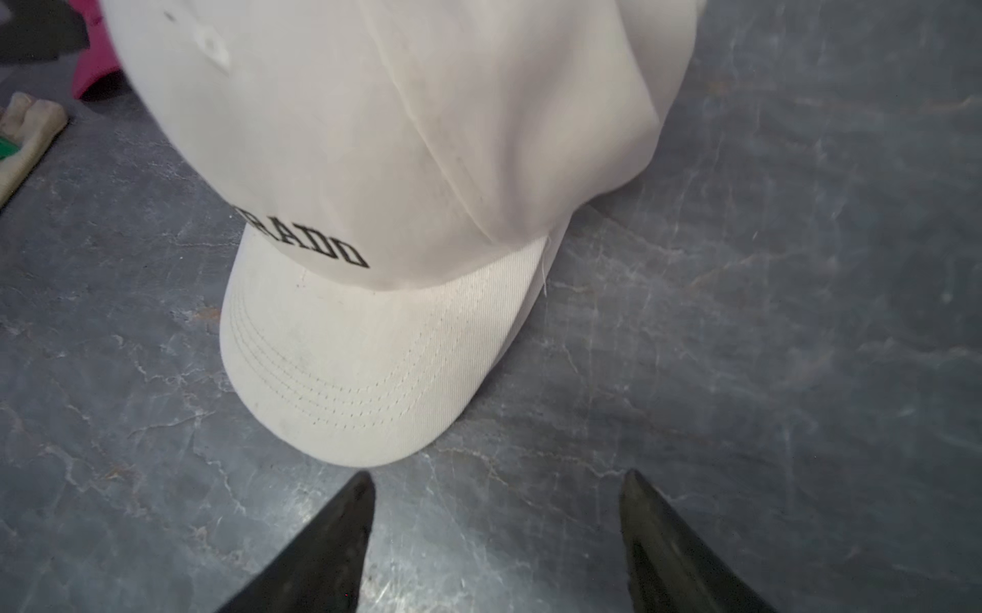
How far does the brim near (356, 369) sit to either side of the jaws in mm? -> left 64
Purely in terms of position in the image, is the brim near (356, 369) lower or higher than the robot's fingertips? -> higher
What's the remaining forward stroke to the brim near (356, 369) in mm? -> 64
